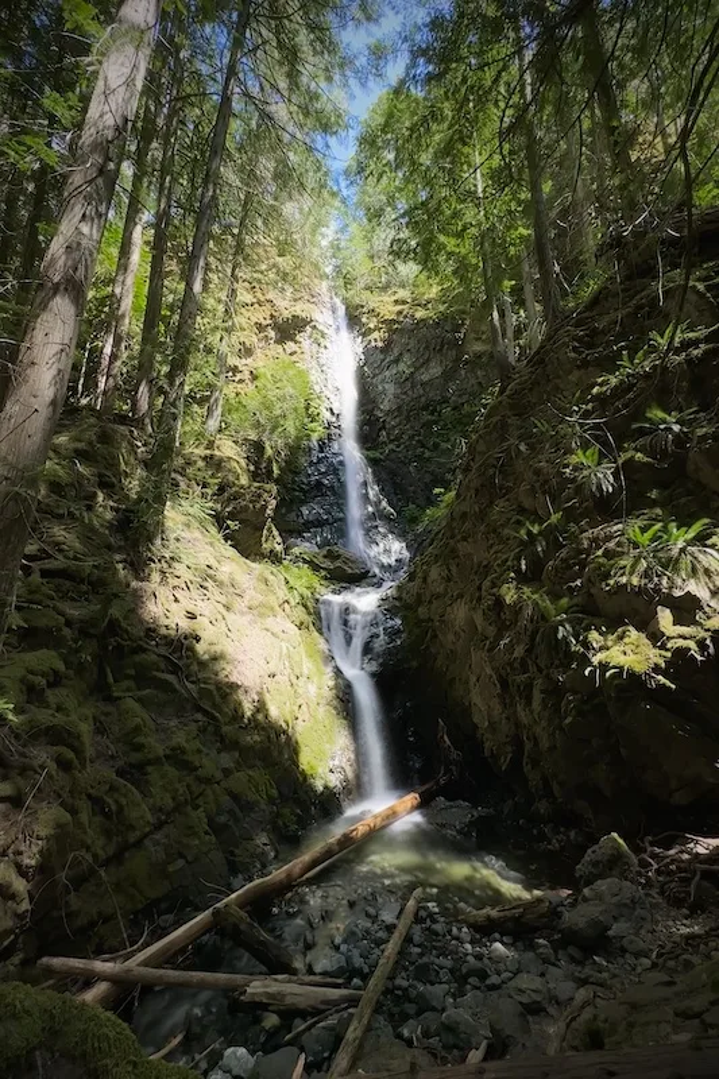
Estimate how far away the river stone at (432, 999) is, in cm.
342.6
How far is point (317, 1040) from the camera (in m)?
3.123
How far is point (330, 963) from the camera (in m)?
3.891
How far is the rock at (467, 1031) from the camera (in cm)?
309.0
